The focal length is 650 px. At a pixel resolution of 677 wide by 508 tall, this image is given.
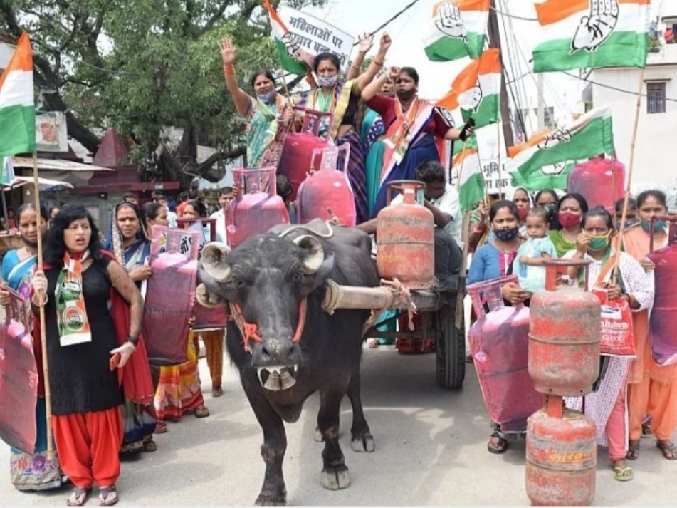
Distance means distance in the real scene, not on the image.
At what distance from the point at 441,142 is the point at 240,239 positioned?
2.02m

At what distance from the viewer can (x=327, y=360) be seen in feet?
11.2

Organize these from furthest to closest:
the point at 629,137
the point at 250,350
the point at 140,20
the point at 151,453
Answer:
the point at 629,137
the point at 140,20
the point at 151,453
the point at 250,350

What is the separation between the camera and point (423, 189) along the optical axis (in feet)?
13.2

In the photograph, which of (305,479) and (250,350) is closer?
(250,350)

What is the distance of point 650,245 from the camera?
13.1ft

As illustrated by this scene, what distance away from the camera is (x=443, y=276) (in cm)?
452

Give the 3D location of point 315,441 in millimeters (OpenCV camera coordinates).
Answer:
(-162, 1289, 4487)

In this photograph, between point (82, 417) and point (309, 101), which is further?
point (309, 101)

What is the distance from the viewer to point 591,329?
3.00 metres

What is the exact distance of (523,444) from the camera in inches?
170

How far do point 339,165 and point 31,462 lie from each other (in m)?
2.82

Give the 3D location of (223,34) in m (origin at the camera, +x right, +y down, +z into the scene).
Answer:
(-2.42, -4.62, 13.72)

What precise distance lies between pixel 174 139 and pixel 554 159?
13101 mm

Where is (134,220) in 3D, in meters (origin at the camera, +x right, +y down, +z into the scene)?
(-1.36, -0.22, 4.34)

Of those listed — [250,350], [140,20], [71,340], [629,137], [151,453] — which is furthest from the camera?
[629,137]

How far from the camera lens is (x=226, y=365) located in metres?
6.61

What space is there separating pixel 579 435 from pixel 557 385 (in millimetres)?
280

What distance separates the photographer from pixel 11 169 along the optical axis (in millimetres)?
6645

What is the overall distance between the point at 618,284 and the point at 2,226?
552 inches

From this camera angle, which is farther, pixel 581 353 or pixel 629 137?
pixel 629 137

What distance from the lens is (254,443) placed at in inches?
175

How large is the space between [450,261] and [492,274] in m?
0.37
